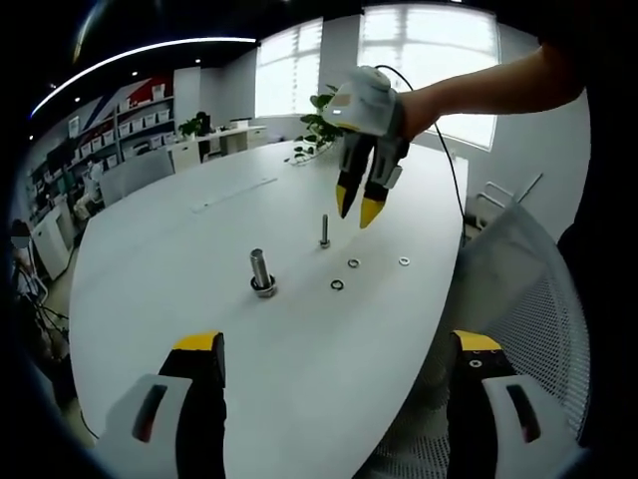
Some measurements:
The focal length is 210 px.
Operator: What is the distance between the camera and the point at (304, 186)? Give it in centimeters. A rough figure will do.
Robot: 62 centimeters or so.
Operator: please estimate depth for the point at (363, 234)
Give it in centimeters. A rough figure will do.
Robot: It's 41 centimeters away.
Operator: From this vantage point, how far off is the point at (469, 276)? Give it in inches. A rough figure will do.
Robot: I'd estimate 12 inches.
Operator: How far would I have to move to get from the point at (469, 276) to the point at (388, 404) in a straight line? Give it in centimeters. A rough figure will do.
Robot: Roughly 25 centimeters in a straight line.
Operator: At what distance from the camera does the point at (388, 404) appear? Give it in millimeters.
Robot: Roughly 161 millimeters from the viewpoint.
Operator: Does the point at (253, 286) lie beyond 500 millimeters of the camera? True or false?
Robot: False.
